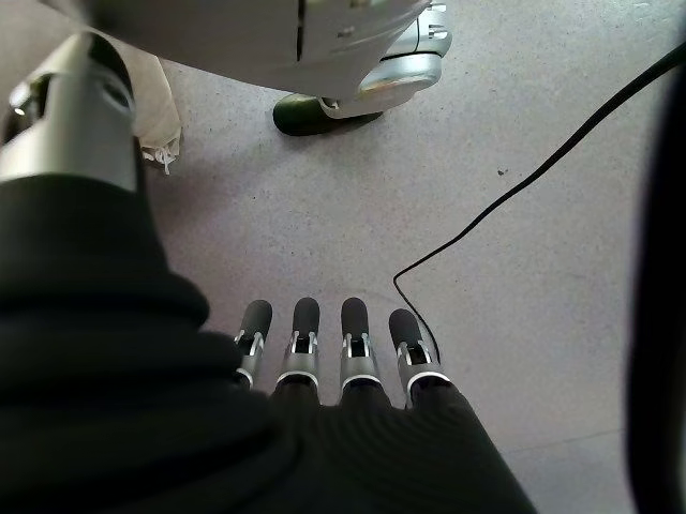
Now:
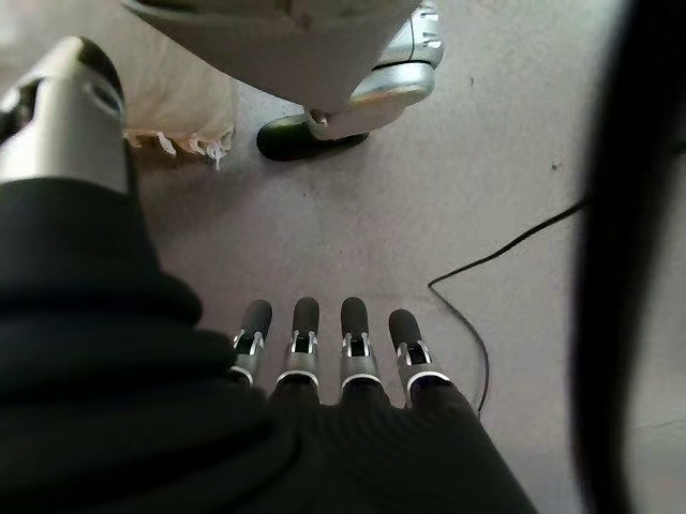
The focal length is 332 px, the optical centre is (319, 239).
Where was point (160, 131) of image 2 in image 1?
hidden
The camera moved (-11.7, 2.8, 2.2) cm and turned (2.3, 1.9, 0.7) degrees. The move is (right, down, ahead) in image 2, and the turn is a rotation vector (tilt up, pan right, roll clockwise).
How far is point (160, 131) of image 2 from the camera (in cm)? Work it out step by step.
Match in image 1: hidden, so can't triangulate
Estimated depth ≈ 44.6 cm
